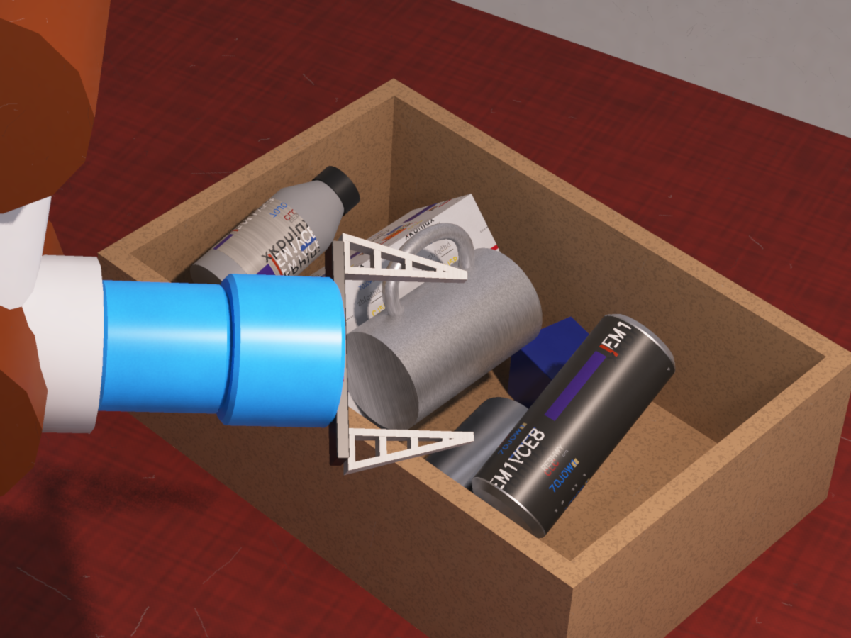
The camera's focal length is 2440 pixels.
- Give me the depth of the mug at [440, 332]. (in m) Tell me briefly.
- 1.4 metres.
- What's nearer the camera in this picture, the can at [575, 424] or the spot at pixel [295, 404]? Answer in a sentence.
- The spot at pixel [295, 404] is nearer.
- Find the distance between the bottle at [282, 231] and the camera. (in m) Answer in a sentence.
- The camera is 1.5 metres from the bottle at [282, 231].
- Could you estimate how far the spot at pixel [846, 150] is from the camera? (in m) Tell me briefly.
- 1.8 metres.
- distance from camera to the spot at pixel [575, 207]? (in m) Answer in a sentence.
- It's roughly 1.5 metres from the lens.
